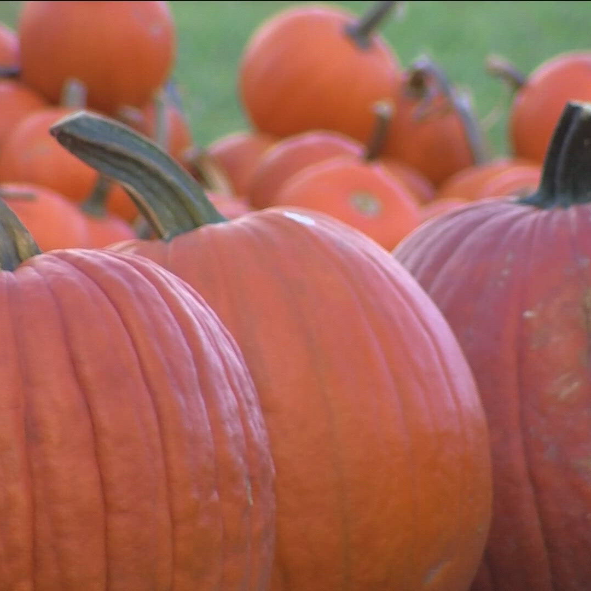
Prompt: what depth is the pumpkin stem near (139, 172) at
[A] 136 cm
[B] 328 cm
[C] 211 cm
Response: A

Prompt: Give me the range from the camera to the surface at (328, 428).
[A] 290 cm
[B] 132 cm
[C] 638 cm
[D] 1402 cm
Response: B

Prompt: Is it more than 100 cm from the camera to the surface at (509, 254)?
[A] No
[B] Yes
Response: B

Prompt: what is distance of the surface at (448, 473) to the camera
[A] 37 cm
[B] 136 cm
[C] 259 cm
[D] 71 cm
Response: B

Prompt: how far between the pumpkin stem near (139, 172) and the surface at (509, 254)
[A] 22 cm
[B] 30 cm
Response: B

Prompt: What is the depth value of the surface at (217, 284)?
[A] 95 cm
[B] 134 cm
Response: B

